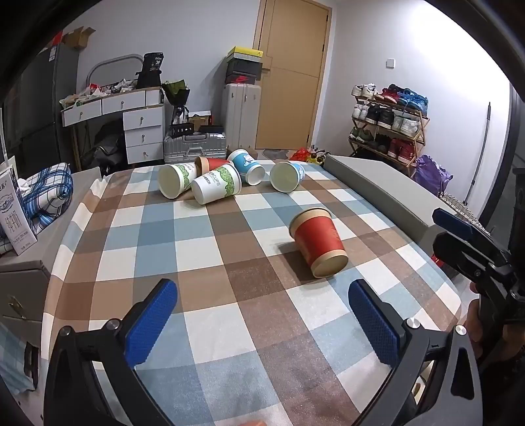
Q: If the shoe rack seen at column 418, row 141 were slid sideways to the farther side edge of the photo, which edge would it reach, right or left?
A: left
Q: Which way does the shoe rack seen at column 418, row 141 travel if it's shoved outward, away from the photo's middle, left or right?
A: right
